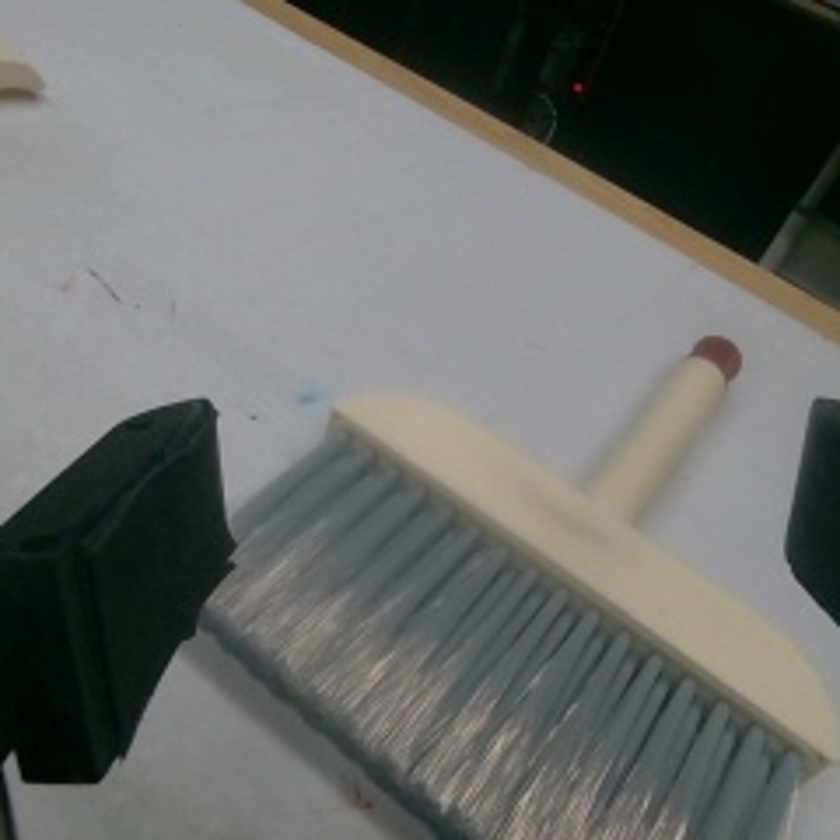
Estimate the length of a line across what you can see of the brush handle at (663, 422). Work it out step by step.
True size ≈ 2.1 cm
Edge pixels: (644, 408), (692, 443)
Apparent size = √((692 - 644)² + (443 - 408)²) = 59 px
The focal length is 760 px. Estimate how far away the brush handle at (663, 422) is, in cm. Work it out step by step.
Distance = focal length × true size / apparent size = 760 × 2.1 / 59 = 27.1 cm
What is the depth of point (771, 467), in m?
0.30
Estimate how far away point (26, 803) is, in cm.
14.7
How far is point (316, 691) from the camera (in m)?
0.17
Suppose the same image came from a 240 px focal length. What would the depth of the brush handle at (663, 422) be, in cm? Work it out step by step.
Distance = focal length × true size / apparent size = 240 × 2.1 / 59 = 8.5 cm
